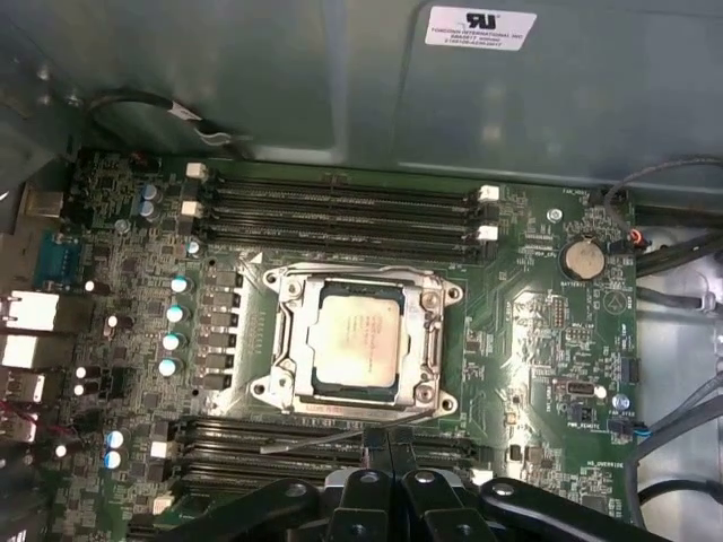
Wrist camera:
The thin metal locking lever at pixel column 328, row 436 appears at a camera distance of 22 cm.
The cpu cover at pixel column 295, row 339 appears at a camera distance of 22 cm.
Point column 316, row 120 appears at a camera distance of 20 cm.
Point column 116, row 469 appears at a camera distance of 22 cm.
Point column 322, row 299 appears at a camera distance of 23 cm.
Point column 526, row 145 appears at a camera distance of 20 cm.
